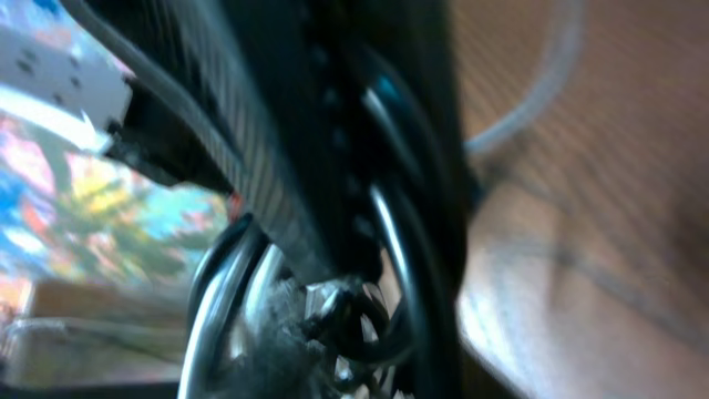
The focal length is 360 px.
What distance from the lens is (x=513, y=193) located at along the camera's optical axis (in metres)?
0.232

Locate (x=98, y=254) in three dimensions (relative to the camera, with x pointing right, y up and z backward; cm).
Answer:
(-94.1, -21.0, -132.4)

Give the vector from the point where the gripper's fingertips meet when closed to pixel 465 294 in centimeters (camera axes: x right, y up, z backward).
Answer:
(7.4, -2.7, -13.6)

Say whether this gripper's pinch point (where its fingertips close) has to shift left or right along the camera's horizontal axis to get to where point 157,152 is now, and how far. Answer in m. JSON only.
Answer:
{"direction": "left", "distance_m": 0.189}

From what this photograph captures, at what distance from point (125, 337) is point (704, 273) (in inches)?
63.38

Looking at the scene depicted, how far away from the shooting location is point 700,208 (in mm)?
169

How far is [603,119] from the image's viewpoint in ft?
0.691

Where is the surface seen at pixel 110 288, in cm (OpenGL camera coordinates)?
(-100.7, -37.9, -148.8)

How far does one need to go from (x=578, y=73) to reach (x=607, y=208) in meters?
0.093

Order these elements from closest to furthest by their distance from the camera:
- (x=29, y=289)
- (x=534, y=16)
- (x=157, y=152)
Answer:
(x=534, y=16)
(x=157, y=152)
(x=29, y=289)

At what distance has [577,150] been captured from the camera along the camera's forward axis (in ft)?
0.703

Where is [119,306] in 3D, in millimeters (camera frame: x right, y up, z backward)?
(-962, -449, -1476)

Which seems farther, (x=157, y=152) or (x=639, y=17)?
(x=157, y=152)

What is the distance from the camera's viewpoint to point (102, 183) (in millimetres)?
1090

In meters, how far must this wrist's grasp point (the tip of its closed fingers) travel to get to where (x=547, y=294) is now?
0.154

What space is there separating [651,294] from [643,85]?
11.6 centimetres

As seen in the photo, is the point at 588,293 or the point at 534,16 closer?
the point at 588,293

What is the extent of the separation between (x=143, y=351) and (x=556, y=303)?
5.016ft

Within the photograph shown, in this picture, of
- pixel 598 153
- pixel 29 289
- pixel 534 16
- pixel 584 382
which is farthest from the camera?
pixel 29 289

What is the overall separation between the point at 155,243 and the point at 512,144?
4.510 ft

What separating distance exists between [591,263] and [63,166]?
128.0 centimetres

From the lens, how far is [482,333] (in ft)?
0.711

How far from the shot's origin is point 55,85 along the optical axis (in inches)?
11.69

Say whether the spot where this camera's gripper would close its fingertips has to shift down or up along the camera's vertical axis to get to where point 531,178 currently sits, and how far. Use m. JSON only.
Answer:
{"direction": "up", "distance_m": 0.047}

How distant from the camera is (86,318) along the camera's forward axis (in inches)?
54.87

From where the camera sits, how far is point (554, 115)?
23.0cm

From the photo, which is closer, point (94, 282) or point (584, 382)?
point (584, 382)
